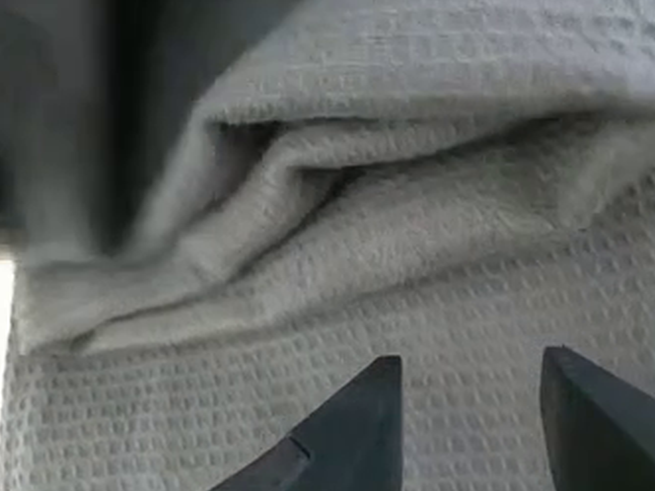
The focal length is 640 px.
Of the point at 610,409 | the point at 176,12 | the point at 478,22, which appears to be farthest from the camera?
the point at 176,12

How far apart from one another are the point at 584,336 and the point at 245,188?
0.249 feet

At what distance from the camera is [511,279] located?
127mm

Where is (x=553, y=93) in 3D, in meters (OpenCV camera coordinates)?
(0.039, -0.026, 0.107)

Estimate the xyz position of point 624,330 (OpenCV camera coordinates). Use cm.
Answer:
(5.6, 1.6, 11.4)

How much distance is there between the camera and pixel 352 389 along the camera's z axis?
85 millimetres

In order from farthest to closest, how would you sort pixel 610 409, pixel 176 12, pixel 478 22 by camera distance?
pixel 176 12 → pixel 478 22 → pixel 610 409

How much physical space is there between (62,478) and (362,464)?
0.120 m

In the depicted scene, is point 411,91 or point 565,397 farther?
point 411,91

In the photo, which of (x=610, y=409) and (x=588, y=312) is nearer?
(x=610, y=409)

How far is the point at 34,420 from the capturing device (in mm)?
168

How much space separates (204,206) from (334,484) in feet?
0.306

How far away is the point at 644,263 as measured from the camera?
11.4 centimetres

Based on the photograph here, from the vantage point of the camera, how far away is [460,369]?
130 mm

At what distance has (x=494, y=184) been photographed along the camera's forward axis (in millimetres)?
124

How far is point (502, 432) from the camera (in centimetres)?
12.5

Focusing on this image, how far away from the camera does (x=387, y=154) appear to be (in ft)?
0.414

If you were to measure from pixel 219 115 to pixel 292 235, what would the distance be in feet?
0.099

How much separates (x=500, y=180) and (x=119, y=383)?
0.105 meters

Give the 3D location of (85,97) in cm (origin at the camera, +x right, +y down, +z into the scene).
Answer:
(-4.6, -2.9, 13.2)

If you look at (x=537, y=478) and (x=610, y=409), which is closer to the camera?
(x=610, y=409)

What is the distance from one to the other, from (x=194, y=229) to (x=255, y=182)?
0.021 m

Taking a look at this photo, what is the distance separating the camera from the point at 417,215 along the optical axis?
12.9 centimetres
